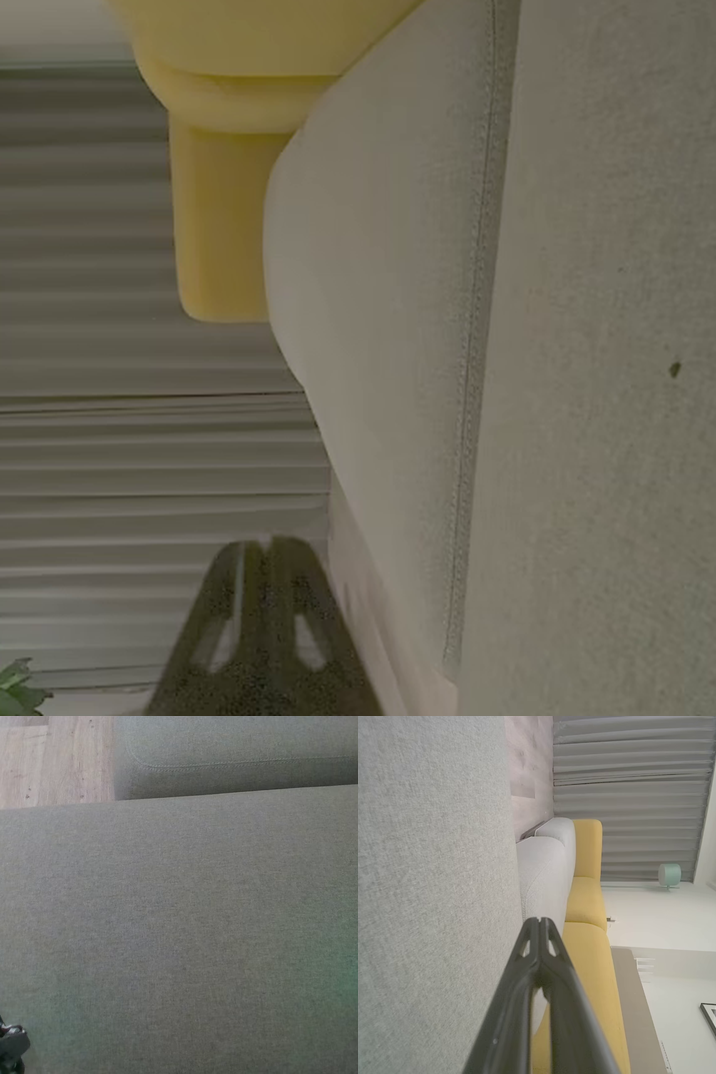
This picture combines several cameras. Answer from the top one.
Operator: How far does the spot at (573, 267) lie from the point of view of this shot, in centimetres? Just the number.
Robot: 30
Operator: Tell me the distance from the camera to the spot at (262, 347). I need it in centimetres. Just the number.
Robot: 379
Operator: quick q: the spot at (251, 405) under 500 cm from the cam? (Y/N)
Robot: Y
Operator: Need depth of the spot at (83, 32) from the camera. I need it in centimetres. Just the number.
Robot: 281
